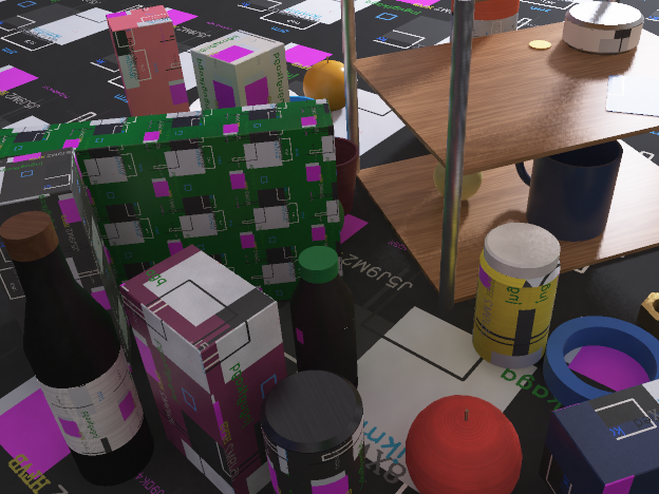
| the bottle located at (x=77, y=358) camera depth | 45.9 cm. |
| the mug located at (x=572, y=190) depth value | 70.2 cm. |
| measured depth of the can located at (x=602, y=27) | 74.1 cm. |
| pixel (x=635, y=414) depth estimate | 47.4 cm. |
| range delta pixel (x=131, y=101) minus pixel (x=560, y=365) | 29.2 cm. |
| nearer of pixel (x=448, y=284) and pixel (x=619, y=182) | Pixel (x=448, y=284). |
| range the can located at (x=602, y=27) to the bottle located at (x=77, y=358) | 62.8 cm. |
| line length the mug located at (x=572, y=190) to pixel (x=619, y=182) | 16.1 cm. |
